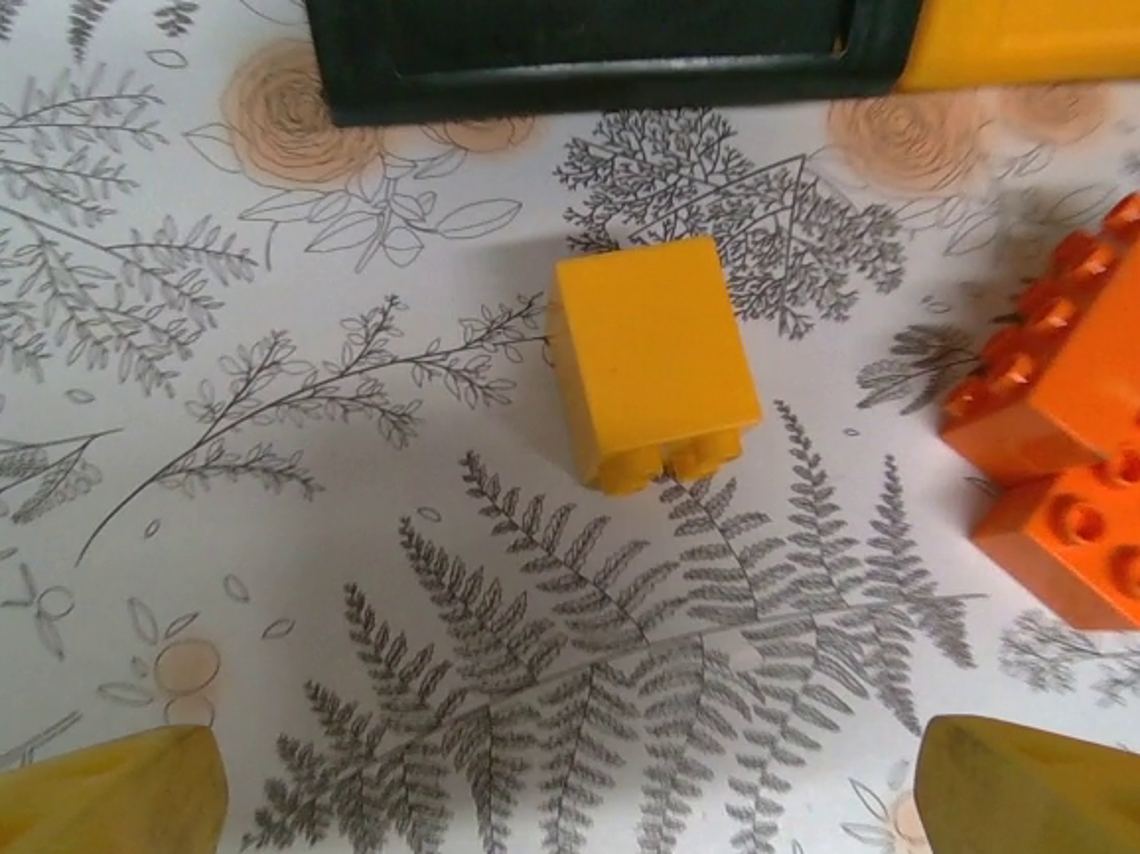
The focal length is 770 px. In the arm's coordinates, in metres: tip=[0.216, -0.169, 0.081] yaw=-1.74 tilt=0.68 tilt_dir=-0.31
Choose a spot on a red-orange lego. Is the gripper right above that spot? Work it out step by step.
Red-orange lego: at (1085, 537)
Where the gripper would land: (532, 712)
Offset right in the image ≈ 0.112 m
Offset up in the image ≈ 0.033 m
Image right, in the arm's axes = (cos(yaw), sin(yaw)) = (cos(-1.74), sin(-1.74)) = (-0.168, -0.986)
Image up, in the arm's axes = (-sin(yaw), cos(yaw)) = (0.986, -0.168)
Move = offset right × image right + offset up × image up = 0.112 × (-0.168, -0.986) + 0.033 × (0.986, -0.168) = (0.014, -0.116) m
Target = tip + move = (0.216, -0.169) + (0.014, -0.116) = (0.230, -0.285) m
Distance to move = √(0.014² + (-0.116)²) = 0.117 m
Lined up (within 0.02 m)? 0.117 ≥ 0.02, so no
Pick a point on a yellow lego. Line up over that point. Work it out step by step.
Yellow lego: at (655, 379)
Where the gripper would land: (532, 712)
Offset right in the image ≈ 0.021 m
Offset up in the image ≈ 0.060 m
Image right, in the arm's axes = (cos(yaw), sin(yaw)) = (cos(-1.74), sin(-1.74)) = (-0.168, -0.986)
Image up, in the arm's axes = (-sin(yaw), cos(yaw)) = (0.986, -0.168)
Move = offset right × image right + offset up × image up = 0.021 × (-0.168, -0.986) + 0.060 × (0.986, -0.168) = (0.056, -0.031) m
Target = tip + move = (0.216, -0.169) + (0.056, -0.031) = (0.272, -0.200) m
Distance to move = √(0.056² + (-0.031)²) = 0.064 m
Already lined up (within 0.02 m)? 0.064 ≥ 0.02, so no
